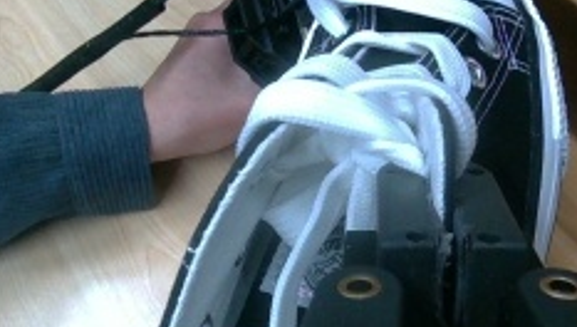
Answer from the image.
Range to the spot at [75, 107], in cm?
Answer:
roughly 33.6 cm
Range to the spot at [68, 261], in cm?
Answer:
roughly 37.3 cm
Range to the spot at [43, 241], in cm?
Answer:
roughly 38.4 cm
Range to the spot at [100, 214], in cm?
Answer:
roughly 36.8 cm
Range to the spot at [464, 194], in cm?
Answer:
roughly 9.3 cm
